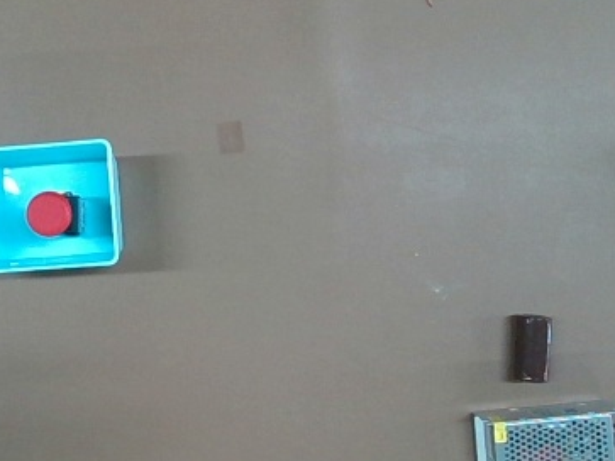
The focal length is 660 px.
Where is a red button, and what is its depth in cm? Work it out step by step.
Pixel: (51, 207)
Edges: (27, 214), (72, 214)
Apparent span = 72 - 27 = 45 px
True span: about 3.7 cm
Depth = focal length * true span / apparent span = 660 * 3.7 / 45 = 54.3 cm
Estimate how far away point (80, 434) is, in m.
0.634
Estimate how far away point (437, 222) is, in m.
0.625
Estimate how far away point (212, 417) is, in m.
0.632
